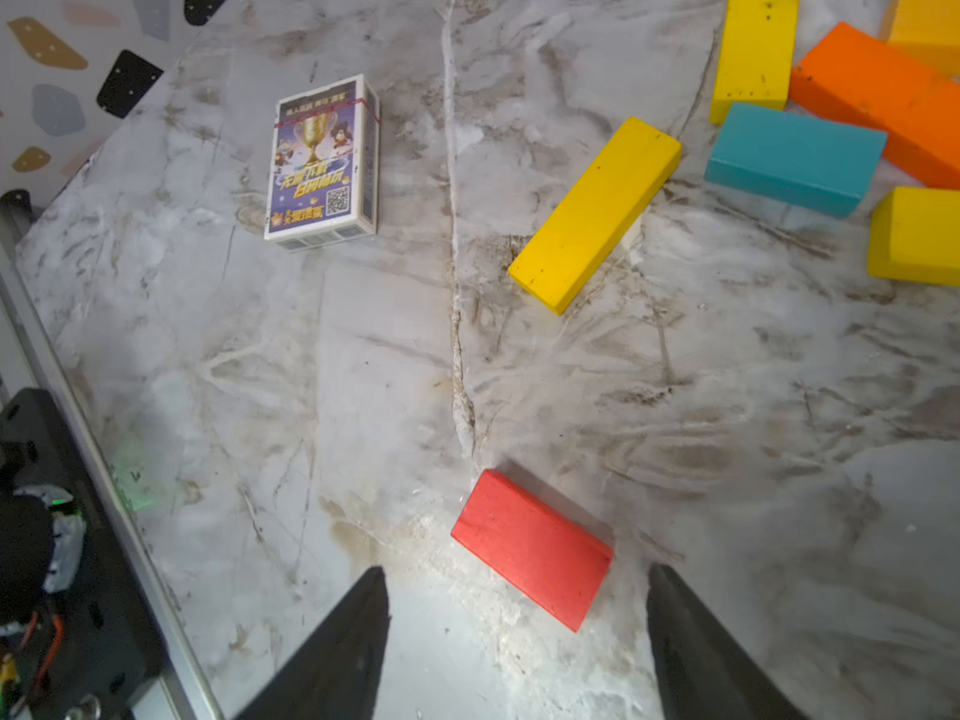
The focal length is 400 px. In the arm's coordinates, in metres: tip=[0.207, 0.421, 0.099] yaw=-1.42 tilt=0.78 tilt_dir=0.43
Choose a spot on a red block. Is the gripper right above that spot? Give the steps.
Red block: pixel (533, 548)
Where the gripper would land: (565, 548)
Error right in the image ≈ -0.013 m
Error up in the image ≈ 0.000 m
Image right, in the arm's axes = (cos(yaw), sin(yaw)) = (cos(-1.42), sin(-1.42)) = (0.150, -0.989)
Image up, in the arm's axes = (-sin(yaw), cos(yaw)) = (0.989, 0.150)
Move = error right × image right + error up × image up = -0.013 × (0.150, -0.989) + 0.000 × (0.989, 0.150) = (-0.002, 0.013) m
Goal = tip + move = (0.207, 0.421) + (-0.002, 0.013) = (0.205, 0.434) m
Length of the move = √((-0.002)² + 0.013²) = 0.013 m
Lined up (within 0.02 m)? 0.013 < 0.02, so yes
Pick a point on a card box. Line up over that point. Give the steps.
Card box: pixel (323, 158)
Where the gripper would land: (565, 548)
Error right in the image ≈ -0.131 m
Error up in the image ≈ 0.186 m
Image right, in the arm's axes = (cos(yaw), sin(yaw)) = (cos(-1.42), sin(-1.42)) = (0.150, -0.989)
Image up, in the arm's axes = (-sin(yaw), cos(yaw)) = (0.989, 0.150)
Move = error right × image right + error up × image up = -0.131 × (0.150, -0.989) + 0.186 × (0.989, 0.150) = (0.164, 0.157) m
Goal = tip + move = (0.207, 0.421) + (0.164, 0.157) = (0.371, 0.578) m
Length of the move = √(0.164² + 0.157²) = 0.227 m
Lined up already (within 0.02 m)? 0.227 ≥ 0.02, so no
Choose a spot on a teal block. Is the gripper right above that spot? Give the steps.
Teal block: pixel (792, 158)
Where the gripper would land: (565, 548)
Error right in the image ≈ 0.099 m
Error up in the image ≈ 0.144 m
Image right, in the arm's axes = (cos(yaw), sin(yaw)) = (cos(-1.42), sin(-1.42)) = (0.150, -0.989)
Image up, in the arm's axes = (-sin(yaw), cos(yaw)) = (0.989, 0.150)
Move = error right × image right + error up × image up = 0.099 × (0.150, -0.989) + 0.144 × (0.989, 0.150) = (0.157, -0.076) m
Goal = tip + move = (0.207, 0.421) + (0.157, -0.076) = (0.364, 0.345) m
Length of the move = √(0.157² + (-0.076)²) = 0.174 m
Lined up (within 0.02 m)? 0.174 ≥ 0.02, so no
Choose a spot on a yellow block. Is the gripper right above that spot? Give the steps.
Yellow block: pixel (595, 216)
Where the gripper would land: (565, 548)
Error right in the image ≈ 0.018 m
Error up in the image ≈ 0.131 m
Image right, in the arm's axes = (cos(yaw), sin(yaw)) = (cos(-1.42), sin(-1.42)) = (0.150, -0.989)
Image up, in the arm's axes = (-sin(yaw), cos(yaw)) = (0.989, 0.150)
Move = error right × image right + error up × image up = 0.018 × (0.150, -0.989) + 0.131 × (0.989, 0.150) = (0.132, 0.002) m
Goal = tip + move = (0.207, 0.421) + (0.132, 0.002) = (0.339, 0.423) m
Length of the move = √(0.132² + 0.002²) = 0.132 m
Lined up (within 0.02 m)? 0.132 ≥ 0.02, so no
